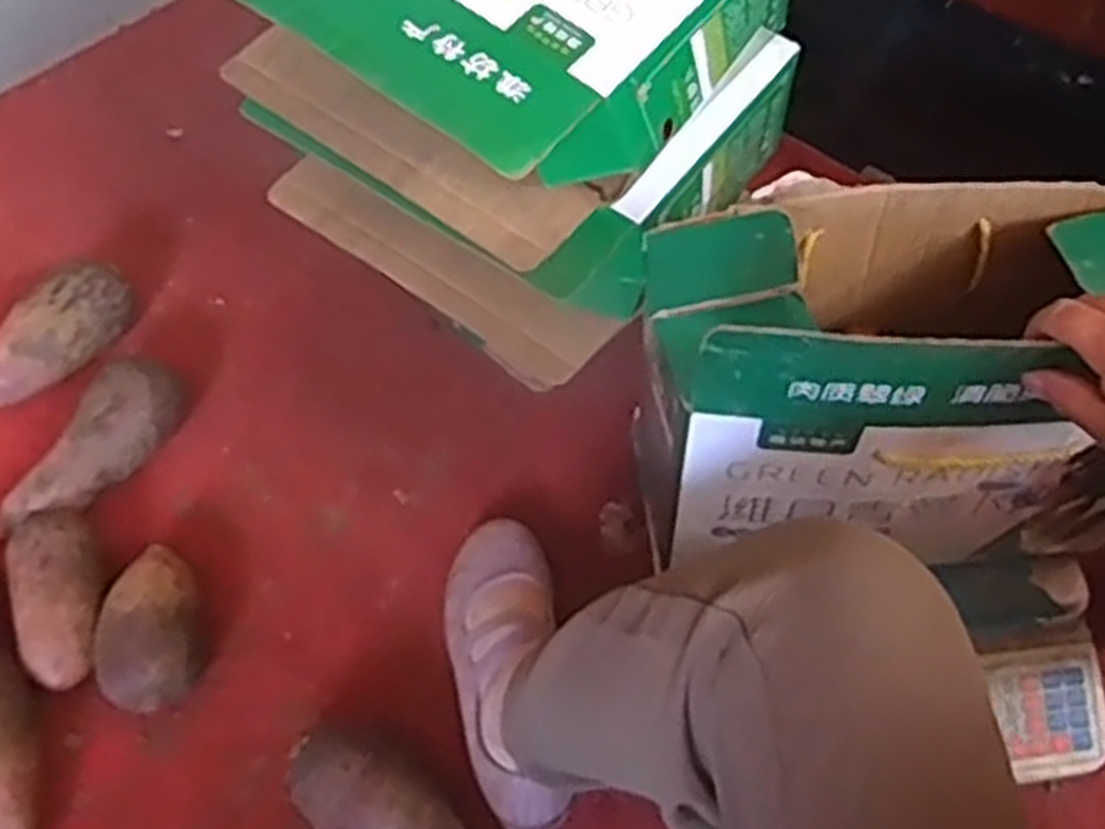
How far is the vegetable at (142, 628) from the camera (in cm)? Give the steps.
Endpoints: (151, 544), (151, 713)
Real size ≈ 13.6 cm
Apparent size = 713 - 544 = 169 px
Focal length ≈ 1080 px
Distance = focal length · real size / apparent size = 1080 · 13.6 / 169 = 86.9 cm
